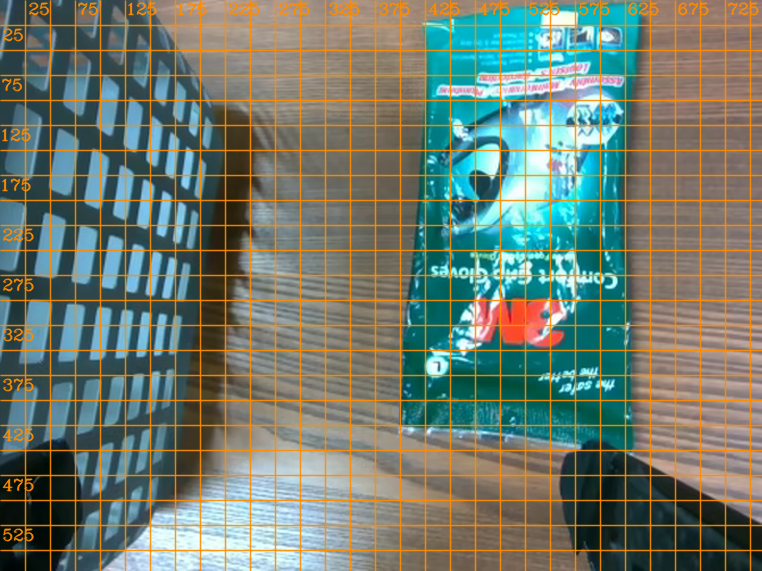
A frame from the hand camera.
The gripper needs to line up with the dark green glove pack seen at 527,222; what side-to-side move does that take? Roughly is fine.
right: 13 cm
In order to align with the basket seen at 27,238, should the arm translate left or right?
left
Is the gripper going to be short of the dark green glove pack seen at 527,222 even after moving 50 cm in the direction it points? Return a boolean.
false
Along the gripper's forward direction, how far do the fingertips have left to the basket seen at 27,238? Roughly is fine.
around 12 cm
